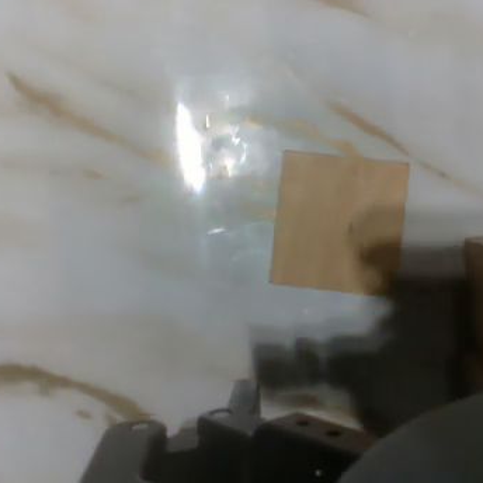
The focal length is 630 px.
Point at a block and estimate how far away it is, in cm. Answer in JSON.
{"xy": [340, 202], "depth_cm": 28.3}
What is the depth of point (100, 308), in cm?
34.5
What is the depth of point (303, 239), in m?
0.28
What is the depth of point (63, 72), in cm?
33.9
